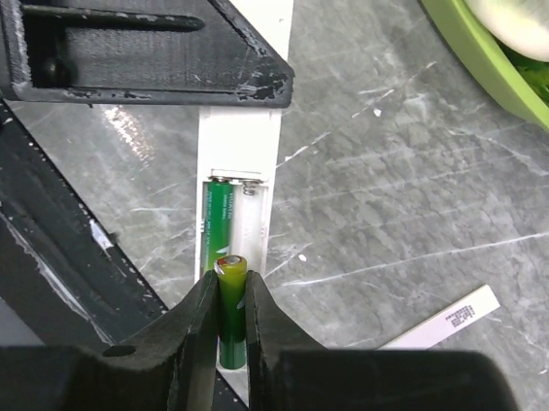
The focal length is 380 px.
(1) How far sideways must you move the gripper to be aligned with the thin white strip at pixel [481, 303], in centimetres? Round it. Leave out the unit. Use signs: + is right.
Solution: 23
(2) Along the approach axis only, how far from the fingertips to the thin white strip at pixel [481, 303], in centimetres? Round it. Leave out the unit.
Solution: 10
